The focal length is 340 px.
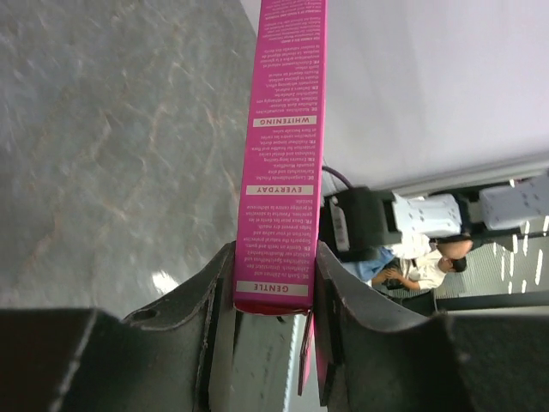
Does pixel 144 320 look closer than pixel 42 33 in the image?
Yes

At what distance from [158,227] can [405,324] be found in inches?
8.98

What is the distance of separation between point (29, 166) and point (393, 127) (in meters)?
0.612

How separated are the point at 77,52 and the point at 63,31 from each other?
0.014 metres

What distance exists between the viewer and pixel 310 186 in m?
0.131

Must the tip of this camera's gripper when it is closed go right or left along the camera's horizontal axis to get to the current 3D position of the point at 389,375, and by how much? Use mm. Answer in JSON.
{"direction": "right", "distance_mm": 20}

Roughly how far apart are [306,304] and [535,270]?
181.08 inches

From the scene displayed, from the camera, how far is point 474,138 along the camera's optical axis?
0.645 meters

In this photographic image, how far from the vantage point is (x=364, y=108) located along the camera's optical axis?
2.094 ft

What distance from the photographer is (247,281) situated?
12.7 cm

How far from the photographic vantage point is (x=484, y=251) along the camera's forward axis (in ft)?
12.966

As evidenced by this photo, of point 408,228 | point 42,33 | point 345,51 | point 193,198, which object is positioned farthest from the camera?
point 345,51

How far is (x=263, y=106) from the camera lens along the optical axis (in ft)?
0.472

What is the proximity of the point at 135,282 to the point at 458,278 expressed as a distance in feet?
14.534

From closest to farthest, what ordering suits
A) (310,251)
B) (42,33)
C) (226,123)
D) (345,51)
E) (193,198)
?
(310,251), (42,33), (193,198), (226,123), (345,51)

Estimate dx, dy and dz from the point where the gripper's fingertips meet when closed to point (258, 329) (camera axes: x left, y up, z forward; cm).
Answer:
(2.1, -11.3, 21.2)

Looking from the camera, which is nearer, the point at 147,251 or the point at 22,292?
the point at 22,292

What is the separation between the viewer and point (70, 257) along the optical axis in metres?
0.192

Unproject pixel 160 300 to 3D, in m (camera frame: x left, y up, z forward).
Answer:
(0.030, -0.023, 0.084)

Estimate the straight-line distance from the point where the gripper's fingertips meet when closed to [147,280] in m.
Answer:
0.134

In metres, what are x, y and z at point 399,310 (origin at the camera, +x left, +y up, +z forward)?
(-0.027, -0.023, 0.075)

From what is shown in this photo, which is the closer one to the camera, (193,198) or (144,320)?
(144,320)

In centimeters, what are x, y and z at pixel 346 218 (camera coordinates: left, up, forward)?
(-7.5, -1.3, 37.9)

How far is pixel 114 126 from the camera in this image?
0.238 metres

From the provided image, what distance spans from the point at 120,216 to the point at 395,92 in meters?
0.538

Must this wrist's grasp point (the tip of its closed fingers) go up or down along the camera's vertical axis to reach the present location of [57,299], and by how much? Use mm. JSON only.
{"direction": "down", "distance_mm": 31}

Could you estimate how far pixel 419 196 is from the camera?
0.752 m
